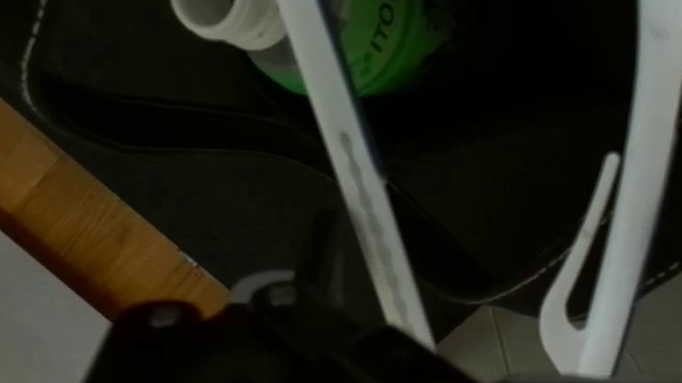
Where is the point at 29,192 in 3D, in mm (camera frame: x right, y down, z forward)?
(-457, 1, 1014)

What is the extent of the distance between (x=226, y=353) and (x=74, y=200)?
973 mm

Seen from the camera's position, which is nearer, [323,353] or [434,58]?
[323,353]

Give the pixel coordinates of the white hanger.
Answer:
(660, 29)

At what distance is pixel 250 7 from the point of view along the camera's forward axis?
0.559 ft

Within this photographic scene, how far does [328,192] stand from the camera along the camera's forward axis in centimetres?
49.2

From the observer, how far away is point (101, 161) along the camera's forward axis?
1.624 ft

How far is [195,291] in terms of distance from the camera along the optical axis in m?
1.044

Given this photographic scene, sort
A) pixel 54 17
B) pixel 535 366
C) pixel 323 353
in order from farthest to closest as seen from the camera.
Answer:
1. pixel 535 366
2. pixel 54 17
3. pixel 323 353

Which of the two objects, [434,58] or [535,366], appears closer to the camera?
[434,58]

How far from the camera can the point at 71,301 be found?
98.3cm

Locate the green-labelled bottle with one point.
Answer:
(392,16)

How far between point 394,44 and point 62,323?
2.837 ft

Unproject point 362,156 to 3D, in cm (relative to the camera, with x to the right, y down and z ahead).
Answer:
(0.5, -0.8, 14.6)

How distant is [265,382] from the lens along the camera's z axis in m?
0.117

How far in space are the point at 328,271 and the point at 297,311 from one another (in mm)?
17

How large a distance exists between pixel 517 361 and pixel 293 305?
40.2 centimetres

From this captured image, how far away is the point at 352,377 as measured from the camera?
0.295ft

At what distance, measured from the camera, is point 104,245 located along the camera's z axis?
1032 millimetres
